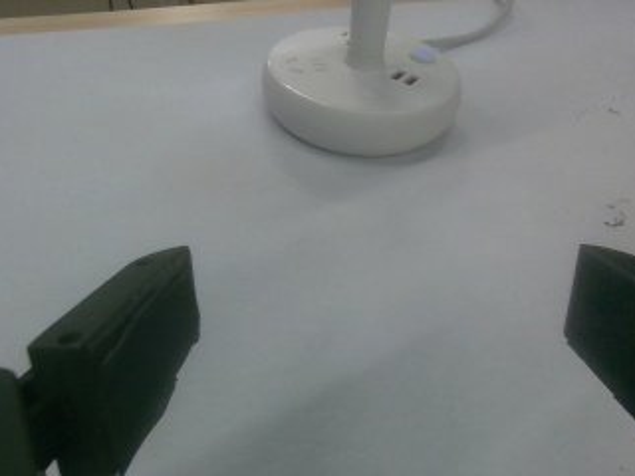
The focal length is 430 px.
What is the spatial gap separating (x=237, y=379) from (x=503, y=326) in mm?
103

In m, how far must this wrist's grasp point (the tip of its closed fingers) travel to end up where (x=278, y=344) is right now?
0.060

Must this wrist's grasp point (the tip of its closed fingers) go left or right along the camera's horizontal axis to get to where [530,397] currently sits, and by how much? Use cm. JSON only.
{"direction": "right", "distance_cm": 5.9}

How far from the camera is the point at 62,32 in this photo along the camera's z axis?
1.058 feet

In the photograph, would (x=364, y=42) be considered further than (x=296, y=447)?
Yes

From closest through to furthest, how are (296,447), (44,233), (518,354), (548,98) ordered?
1. (296,447)
2. (518,354)
3. (44,233)
4. (548,98)

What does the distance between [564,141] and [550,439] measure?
0.638 feet

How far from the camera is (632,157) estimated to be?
0.830ft

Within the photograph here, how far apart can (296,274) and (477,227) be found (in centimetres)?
9.1

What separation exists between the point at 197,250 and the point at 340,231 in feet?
0.206

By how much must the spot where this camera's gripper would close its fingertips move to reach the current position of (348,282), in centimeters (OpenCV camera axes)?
(-0.3, 1.1, 6.4)

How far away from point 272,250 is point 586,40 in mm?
384

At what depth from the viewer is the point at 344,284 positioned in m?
0.176

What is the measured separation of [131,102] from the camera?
0.261m

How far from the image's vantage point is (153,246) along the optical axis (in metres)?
0.184

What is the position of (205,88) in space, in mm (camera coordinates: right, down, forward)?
(-71, -96, 279)

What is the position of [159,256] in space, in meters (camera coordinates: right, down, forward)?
(-0.032, 0.004, 0.089)

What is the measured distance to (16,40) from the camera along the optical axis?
0.307 meters

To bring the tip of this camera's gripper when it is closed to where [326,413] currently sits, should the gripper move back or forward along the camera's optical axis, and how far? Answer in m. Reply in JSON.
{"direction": "forward", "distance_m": 0.026}

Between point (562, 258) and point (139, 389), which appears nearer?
point (139, 389)

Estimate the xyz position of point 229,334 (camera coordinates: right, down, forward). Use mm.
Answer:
(-32, 35, 157)

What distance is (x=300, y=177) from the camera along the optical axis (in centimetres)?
22.2

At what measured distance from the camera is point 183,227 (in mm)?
193

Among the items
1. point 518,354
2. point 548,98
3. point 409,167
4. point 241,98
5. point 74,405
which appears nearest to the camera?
point 74,405

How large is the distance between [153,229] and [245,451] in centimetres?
10.4

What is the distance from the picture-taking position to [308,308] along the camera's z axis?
167 millimetres
